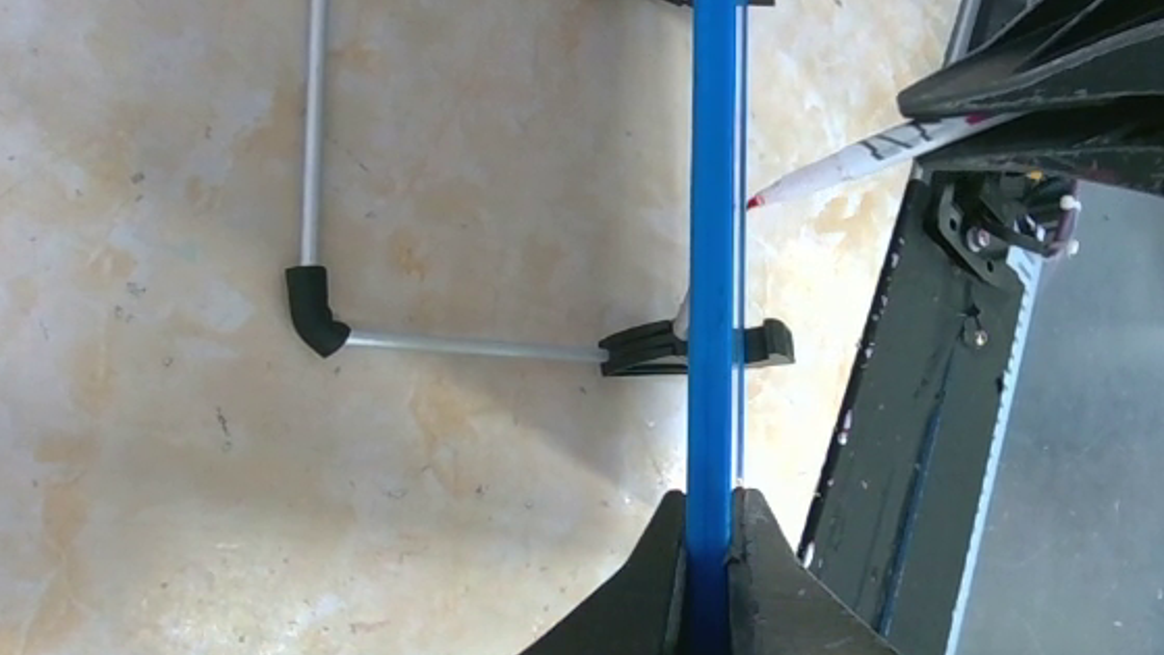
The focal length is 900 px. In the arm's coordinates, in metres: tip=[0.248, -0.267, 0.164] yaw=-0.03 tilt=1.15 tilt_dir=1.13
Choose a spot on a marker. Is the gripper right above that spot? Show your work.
Marker: at (909, 140)
Where the gripper would land: (370, 507)
Offset right in the picture ≈ 0.110 m
Offset up in the picture ≈ 0.107 m
Picture right, in the arm's axes = (cos(yaw), sin(yaw)) = (cos(-0.03), sin(-0.03)) = (1.000, -0.030)
Picture up, in the arm's axes = (-sin(yaw), cos(yaw)) = (0.030, 1.000)
Move = offset right × picture right + offset up × picture up = 0.110 × (1.000, -0.030) + 0.107 × (0.030, 1.000) = (0.113, 0.104) m
Target = tip + move = (0.248, -0.267) + (0.113, 0.104) = (0.361, -0.163) m
Distance to move = √(0.113² + 0.104²) = 0.154 m
Lined up (within 0.02 m)? 0.154 ≥ 0.02, so no
